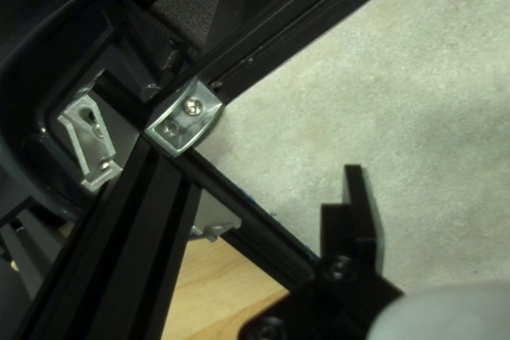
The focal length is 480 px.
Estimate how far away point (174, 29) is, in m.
1.15
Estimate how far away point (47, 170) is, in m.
0.23
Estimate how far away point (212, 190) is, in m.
0.24
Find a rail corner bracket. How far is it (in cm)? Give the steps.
Position in the image: (186, 117)
Opposite edges: (157, 143), (211, 90)
Span in pixels = sqrt((211 - 157)^2 + (143 - 90)^2) = 76 px
Actual span: about 3.5 cm
Distance from the camera = focal length * actual span / span in pixels = 480 * 3.5 / 76 = 22.1 cm
